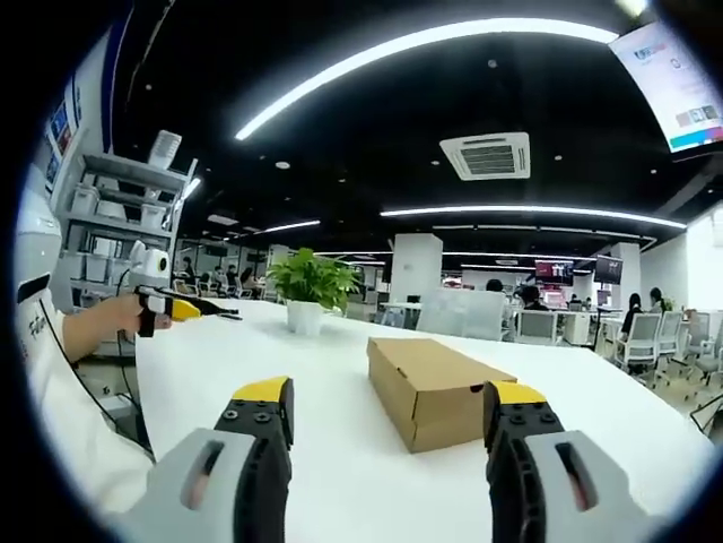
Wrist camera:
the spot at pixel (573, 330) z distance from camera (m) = 3.88
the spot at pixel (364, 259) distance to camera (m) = 5.55
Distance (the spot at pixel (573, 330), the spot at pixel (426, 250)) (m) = 4.04
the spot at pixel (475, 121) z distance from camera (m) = 1.94
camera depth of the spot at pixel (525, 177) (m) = 2.40
